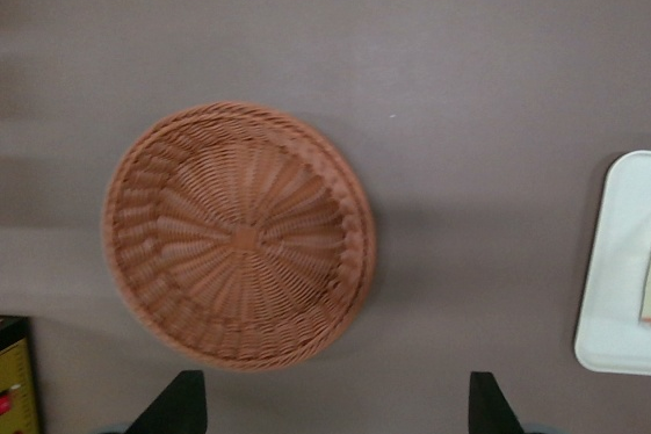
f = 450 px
**Question:** what depth is the basket at
Answer in a sentence.
**Answer:** That's 525 millimetres.

**Question:** To pick up the basket, how wide is it across? Answer in a sentence.
**Answer:** I'd put it at 290 millimetres.

